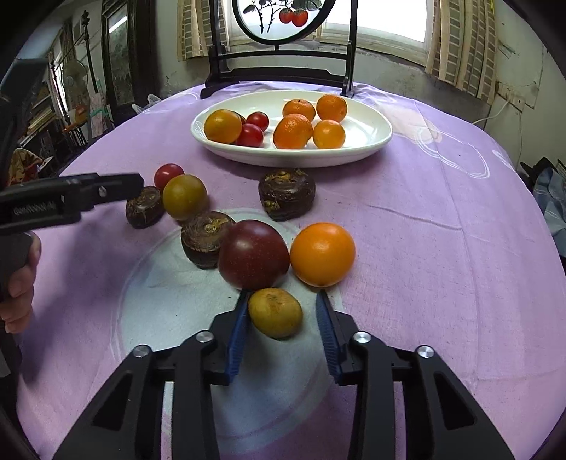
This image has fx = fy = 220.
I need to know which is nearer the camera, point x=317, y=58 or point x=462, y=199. point x=462, y=199
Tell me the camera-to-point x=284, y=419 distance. about 3.3 inches
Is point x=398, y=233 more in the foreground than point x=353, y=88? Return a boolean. true
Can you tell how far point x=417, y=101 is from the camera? about 15.7 inches
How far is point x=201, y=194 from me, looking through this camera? about 6.3 inches
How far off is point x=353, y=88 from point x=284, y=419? about 22.0 inches
